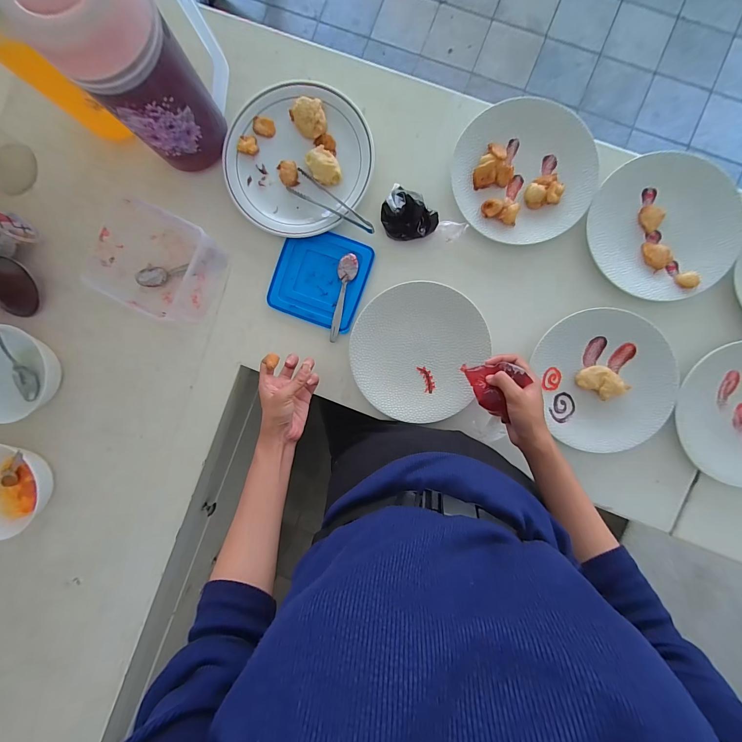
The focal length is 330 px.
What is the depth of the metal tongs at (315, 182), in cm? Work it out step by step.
Endpoints: (296, 172), (373, 233)
Actual size: about 14.2 cm
Size in the image = sqrt((373 - 296)^2 + (233 - 172)^2) = 98 px
Distance = focal length * actual size / size in the image = 330 * 14.2 / 98 = 47.8 cm
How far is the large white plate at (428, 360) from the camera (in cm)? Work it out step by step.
Endpoints: (420, 281), (420, 424)
Actual size: about 21.2 cm
Size in the image = 424 - 281 = 143 px
Distance = focal length * actual size / size in the image = 330 * 21.2 / 143 = 48.9 cm
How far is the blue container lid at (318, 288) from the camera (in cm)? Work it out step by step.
Endpoints: (334, 233), (304, 320)
Actual size: about 14.0 cm
Size in the image = sqrt((334 - 304)^2 + (320 - 233)^2) = 92 px
Distance = focal length * actual size / size in the image = 330 * 14.0 / 92 = 50.2 cm
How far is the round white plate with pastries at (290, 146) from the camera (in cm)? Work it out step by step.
Endpoints: (298, 80), (298, 238)
Actual size: about 23.3 cm
Size in the image = 238 - 80 = 158 px
Distance = focal length * actual size / size in the image = 330 * 23.3 / 158 = 48.7 cm
